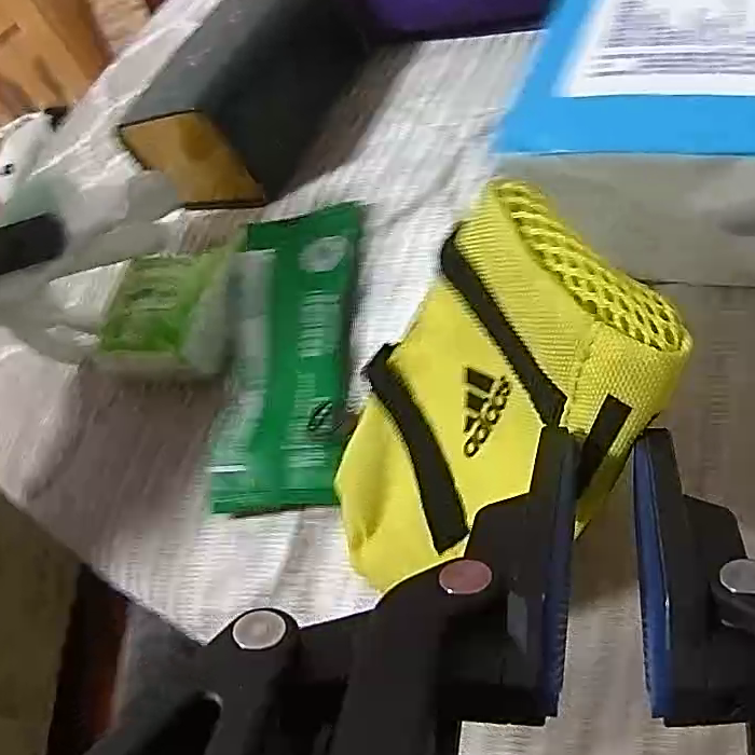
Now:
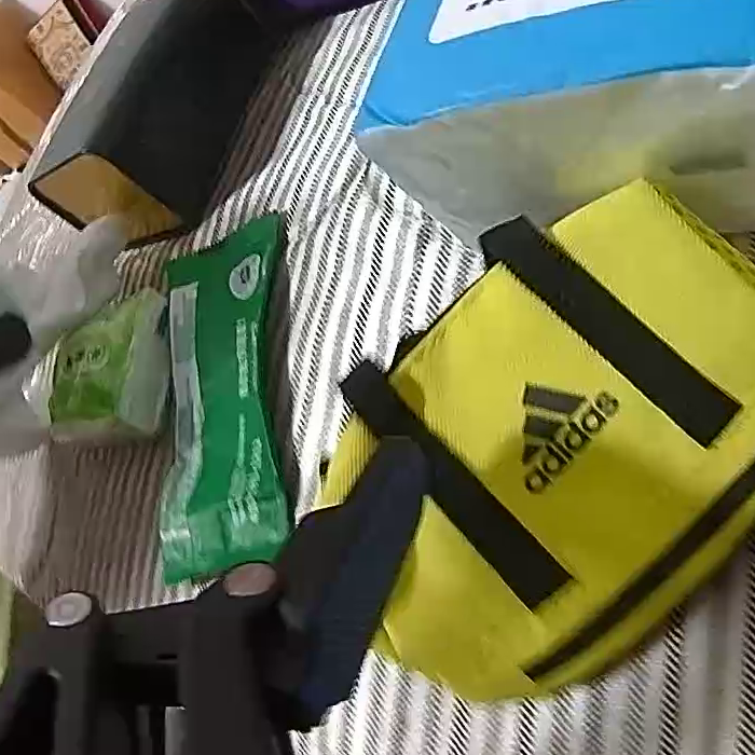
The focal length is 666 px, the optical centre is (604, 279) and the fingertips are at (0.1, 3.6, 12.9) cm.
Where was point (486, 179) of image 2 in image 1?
[589, 210]
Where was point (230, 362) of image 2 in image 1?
[295, 325]
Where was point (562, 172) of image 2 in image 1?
[648, 215]
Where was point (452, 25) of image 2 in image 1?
[579, 86]
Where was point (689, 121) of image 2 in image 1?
out of view
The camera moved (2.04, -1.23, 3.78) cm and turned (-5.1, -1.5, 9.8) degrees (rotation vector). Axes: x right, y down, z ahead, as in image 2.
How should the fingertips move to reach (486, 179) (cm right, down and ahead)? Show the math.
Same point in image 1: (589, 210)
Lens distortion: small
Without the rotation = (589, 210) rotated by (5.1, 1.5, -9.8) degrees = (590, 152)
Parallax in x = 590 − 486 = 104 px
Pixels from centre = 590 − 604 = -14 px
Depth = (focal length × move right − pixels from centre × move ahead) ÷ parallax = (666 × 2.04 − (-14) × 3.78) ÷ 104 = (1358.64 − (-52.92)) ÷ 104 = 1411.56 ÷ 104 = 13.6 cm
Right of the camera = (x − centre x) × depth ÷ focal length = (486 − 604) × 13.6 ÷ 666 = -2.4 cm
Down from the camera = (y − centre y) × depth ÷ focal length = (179 − 279) × 13.6 ÷ 666 = -2.0 cm
From the fingertips = (right, down, depth) − fingertips = (-2.4, -2.0, 13.6) − (0.1, 3.6, 12.9) = (-2.5, -5.6, 0.7) cm
Between the fingers? no
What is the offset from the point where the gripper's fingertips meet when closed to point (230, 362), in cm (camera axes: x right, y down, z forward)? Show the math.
Same point in image 1: (295, 325)
Lens distortion: too large to triangulate
Estimated depth ≈ 19.2 cm
Right of the camera ≈ -12.2 cm
Down from the camera ≈ 2.7 cm
From the fingertips = (right, down, depth) − fingertips = (-12.2, 2.7, 19.2) − (0.1, 3.6, 12.9) = (-12.3, -0.9, 6.3) cm
Between the fingers? no
